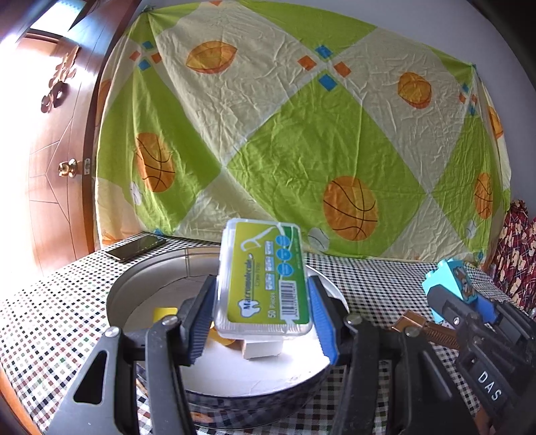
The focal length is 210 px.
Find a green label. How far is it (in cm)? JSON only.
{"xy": [267, 292], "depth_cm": 10.5}
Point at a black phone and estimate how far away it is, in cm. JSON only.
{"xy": [138, 247], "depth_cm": 42.6}
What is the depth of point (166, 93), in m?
0.426
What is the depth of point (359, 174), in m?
0.435
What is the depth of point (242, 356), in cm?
19.0
